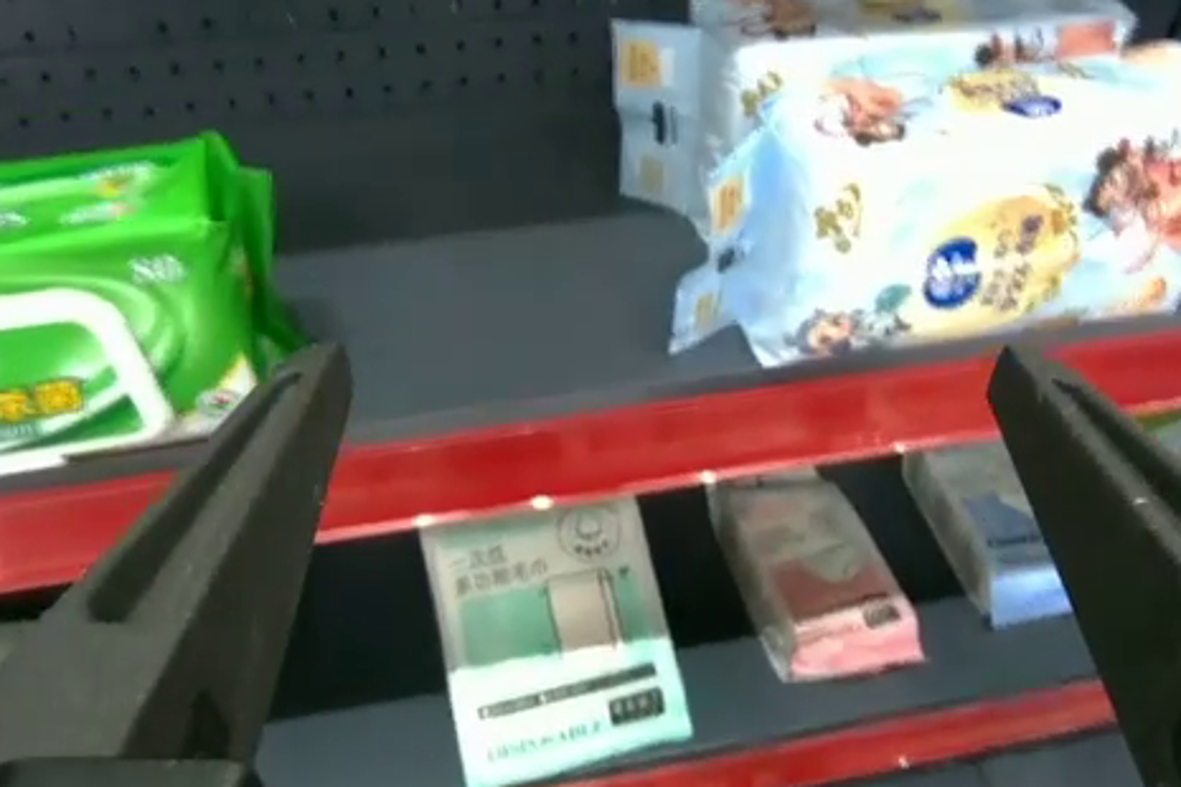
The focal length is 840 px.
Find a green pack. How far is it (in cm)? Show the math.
Pixel: (46, 326)
Endpoints: (17, 162), (56, 462)
Apparent size = √((56 - 17)² + (462 - 162)²) = 303 px
Actual size ≈ 10.7 cm
Distance = focal length · actual size / apparent size = 840 · 10.7 / 303 = 29.7 cm
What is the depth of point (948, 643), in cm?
71.1
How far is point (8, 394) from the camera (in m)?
0.284
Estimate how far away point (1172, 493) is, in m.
0.095
